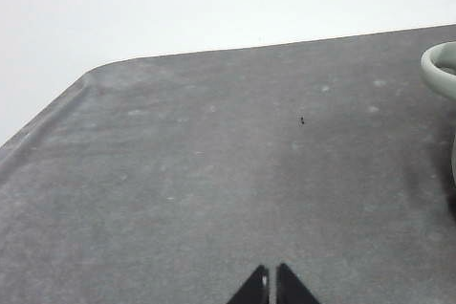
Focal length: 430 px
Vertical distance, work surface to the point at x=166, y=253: 0.0 cm
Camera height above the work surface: 21.1 cm
